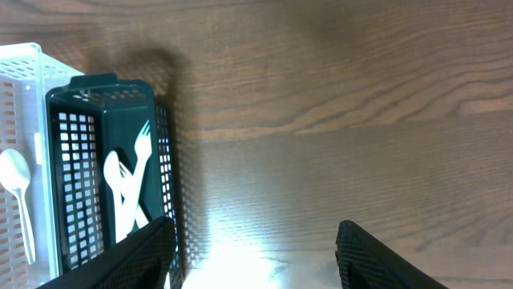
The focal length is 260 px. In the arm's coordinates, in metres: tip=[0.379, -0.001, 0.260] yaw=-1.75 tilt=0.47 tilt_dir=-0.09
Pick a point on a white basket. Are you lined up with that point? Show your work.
White basket: pixel (26, 107)
Going straight down, the gripper lands at: (264, 175)
Offset right in the picture ~ -0.345 m
Offset up in the picture ~ 0.095 m
Picture right, in the arm's axes = (cos(yaw), sin(yaw)) = (cos(-1.75), sin(-1.75)) = (-0.178, -0.984)
Picture up, in the arm's axes = (-sin(yaw), cos(yaw)) = (0.984, -0.178)
Move = offset right * picture right + offset up * picture up = -0.345 * (-0.178, -0.984) + 0.095 * (0.984, -0.178) = (0.155, 0.323) m
Goal = tip + move = (0.379, -0.001) + (0.155, 0.323) = (0.534, 0.322) m
Distance to move = sqrt(0.155**2 + 0.323**2) = 0.358 m
Lined up (within 0.02 m)? 0.358 >= 0.02, so no
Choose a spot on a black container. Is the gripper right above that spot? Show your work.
Black container: pixel (100, 108)
Going straight down, the gripper lands at: (264, 175)
Offset right in the picture ~ -0.227 m
Offset up in the picture ~ 0.091 m
Picture right, in the arm's axes = (cos(yaw), sin(yaw)) = (cos(-1.75), sin(-1.75)) = (-0.178, -0.984)
Picture up, in the arm's axes = (-sin(yaw), cos(yaw)) = (0.984, -0.178)
Move = offset right * picture right + offset up * picture up = -0.227 * (-0.178, -0.984) + 0.091 * (0.984, -0.178) = (0.130, 0.207) m
Goal = tip + move = (0.379, -0.001) + (0.130, 0.207) = (0.509, 0.206) m
Distance to move = sqrt(0.130**2 + 0.207**2) = 0.244 m
Lined up (within 0.02 m)? 0.244 >= 0.02, so no
